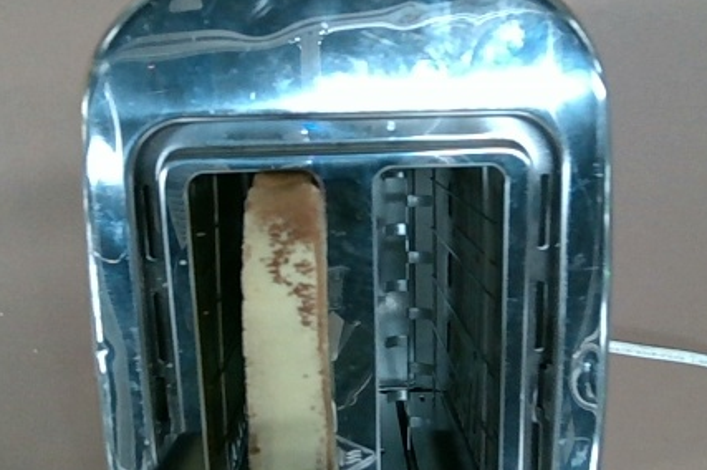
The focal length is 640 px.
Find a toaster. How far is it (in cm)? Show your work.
Position in the image: (432, 88)
Edge pixels: (91, 291), (608, 281)
Size in pixels = sqrt((608 - 91)^2 + (291 - 281)^2) = 517 px
True size ≈ 14.8 cm
Depth = focal length * true size / size in pixels = 640 * 14.8 / 517 = 18.3 cm
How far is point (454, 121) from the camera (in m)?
0.173
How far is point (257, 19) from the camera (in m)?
0.166
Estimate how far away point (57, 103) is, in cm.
33.9
